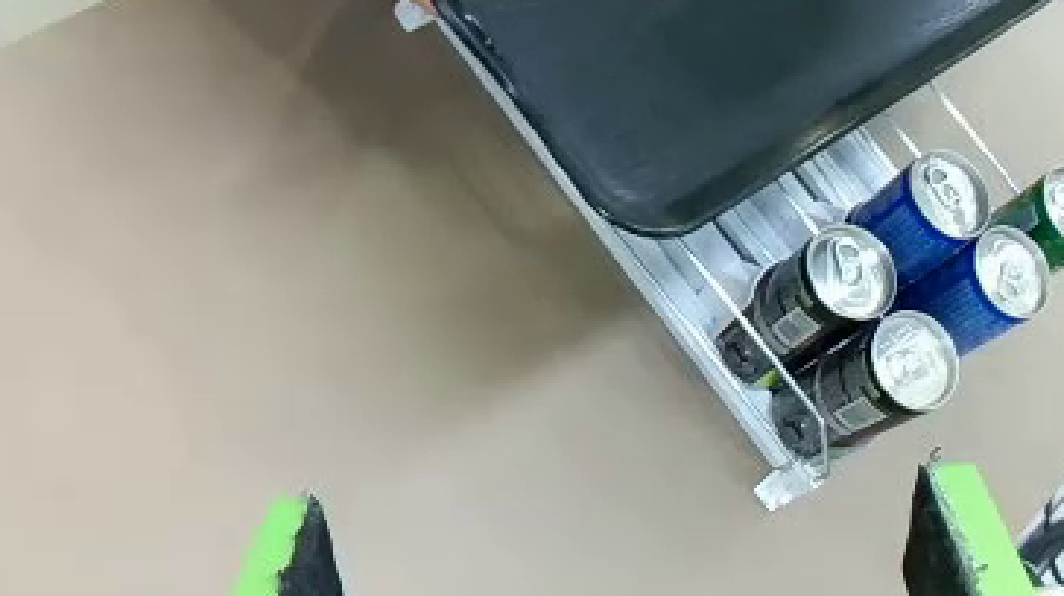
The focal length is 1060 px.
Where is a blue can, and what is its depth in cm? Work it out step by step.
Position in the image: (931, 211)
Edge pixels: (896, 175), (957, 250)
Size in the image = sqrt((957 - 896)^2 + (250 - 175)^2) = 97 px
Actual size: about 5.1 cm
Depth = focal length * actual size / size in the image = 1060 * 5.1 / 97 = 55.7 cm
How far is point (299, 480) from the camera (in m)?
0.522
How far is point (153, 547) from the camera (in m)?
0.488
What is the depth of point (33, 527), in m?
0.474
